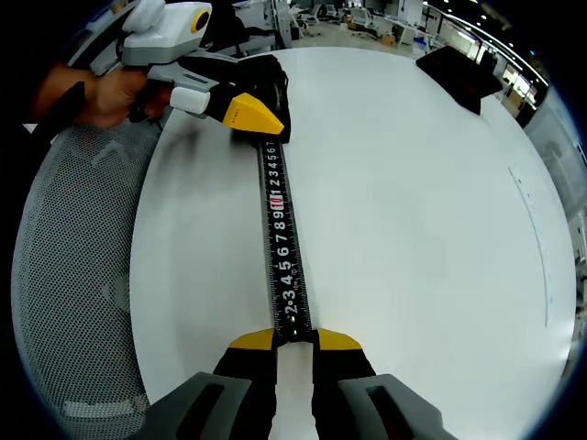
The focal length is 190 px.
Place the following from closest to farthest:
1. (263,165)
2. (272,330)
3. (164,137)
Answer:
1. (272,330)
2. (263,165)
3. (164,137)

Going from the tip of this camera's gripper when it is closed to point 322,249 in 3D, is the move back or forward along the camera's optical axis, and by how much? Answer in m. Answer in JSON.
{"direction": "forward", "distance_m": 0.021}

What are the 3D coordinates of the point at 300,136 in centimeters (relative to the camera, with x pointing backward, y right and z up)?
(-19.0, 0.5, 10.5)

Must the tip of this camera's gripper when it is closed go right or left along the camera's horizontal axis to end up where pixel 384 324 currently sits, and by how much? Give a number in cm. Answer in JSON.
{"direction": "right", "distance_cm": 6.3}

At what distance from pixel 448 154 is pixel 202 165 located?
299mm

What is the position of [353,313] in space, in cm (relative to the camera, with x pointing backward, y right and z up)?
(-12.9, 4.2, -5.8)

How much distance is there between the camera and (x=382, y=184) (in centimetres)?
16.3

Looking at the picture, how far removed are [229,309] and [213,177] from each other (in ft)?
0.423

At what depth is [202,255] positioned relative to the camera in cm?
15.2

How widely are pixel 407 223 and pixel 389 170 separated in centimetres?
5.6

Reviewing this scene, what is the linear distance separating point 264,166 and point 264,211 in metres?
0.040

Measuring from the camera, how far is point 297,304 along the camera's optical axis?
0.365 feet

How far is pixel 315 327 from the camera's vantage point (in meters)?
0.128

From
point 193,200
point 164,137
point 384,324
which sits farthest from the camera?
point 164,137

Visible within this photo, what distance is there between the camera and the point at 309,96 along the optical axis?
21.7 centimetres

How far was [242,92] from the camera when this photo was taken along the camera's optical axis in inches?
5.15

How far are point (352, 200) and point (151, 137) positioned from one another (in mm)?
314

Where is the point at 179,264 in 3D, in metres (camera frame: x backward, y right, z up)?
(-0.151, -0.105, -0.028)

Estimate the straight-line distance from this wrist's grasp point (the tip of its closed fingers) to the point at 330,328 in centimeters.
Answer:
2.2

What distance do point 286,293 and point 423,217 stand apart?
0.448ft

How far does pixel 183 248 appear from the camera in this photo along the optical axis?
15.6 cm

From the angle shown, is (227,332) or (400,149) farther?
(400,149)

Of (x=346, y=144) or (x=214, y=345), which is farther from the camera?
(x=346, y=144)

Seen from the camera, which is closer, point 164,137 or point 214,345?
point 214,345

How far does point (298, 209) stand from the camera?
0.524ft

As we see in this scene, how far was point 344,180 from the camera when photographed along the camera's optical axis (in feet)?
0.547

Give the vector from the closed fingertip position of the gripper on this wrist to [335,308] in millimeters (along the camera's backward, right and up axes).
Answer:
(-6, 24, 8)
